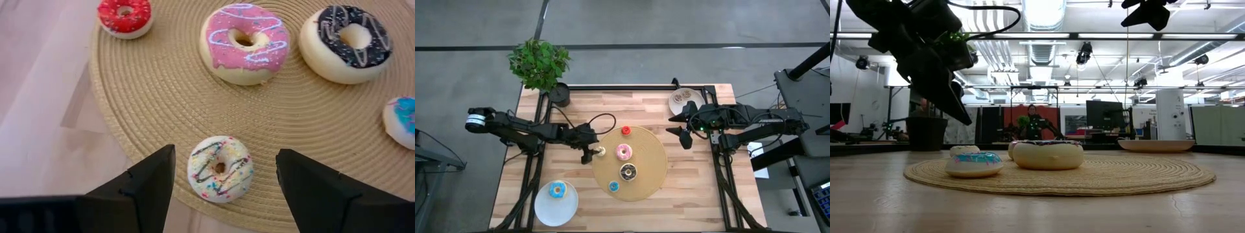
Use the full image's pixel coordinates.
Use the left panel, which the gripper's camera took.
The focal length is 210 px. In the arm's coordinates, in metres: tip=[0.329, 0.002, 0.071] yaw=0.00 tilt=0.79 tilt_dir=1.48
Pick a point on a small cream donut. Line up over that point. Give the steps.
Small cream donut: pixel (219, 169)
Spot straight below the gripper: (217, 171)
Gap right in the image ≈ 0.002 m
Gap up in the image ≈ 0.002 m
Image right, in the arm's axes = (cos(yaw), sin(yaw)) = (cos(0.00), sin(0.00)) = (1.000, 0.000)
Image up, in the arm's axes = (-sin(yaw), cos(yaw)) = (0.000, 1.000)
Move = gap right · image right + gap up · image up = 0.002 · (1.000, 0.000) + 0.002 · (0.000, 1.000) = (0.002, 0.002) m
Goal = tip + move = (0.329, 0.002) + (0.002, 0.002) = (0.331, 0.004) m
Distance to move = √(0.002² + 0.002²) = 0.003 m
Lined up to begin with (within 0.02 m)? 0.003 < 0.02, so yes
